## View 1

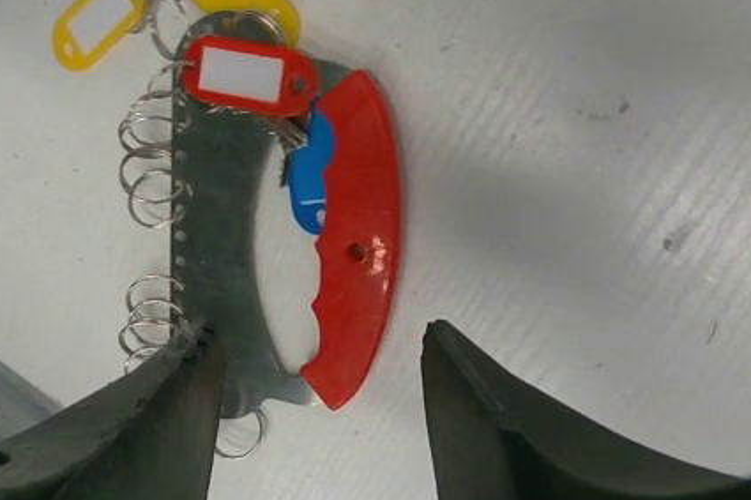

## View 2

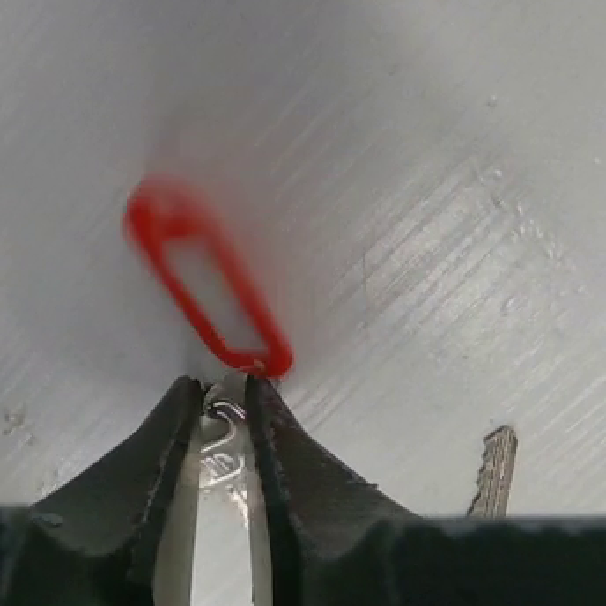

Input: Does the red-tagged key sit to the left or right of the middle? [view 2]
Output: left
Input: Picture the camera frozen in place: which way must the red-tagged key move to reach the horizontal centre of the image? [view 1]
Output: right
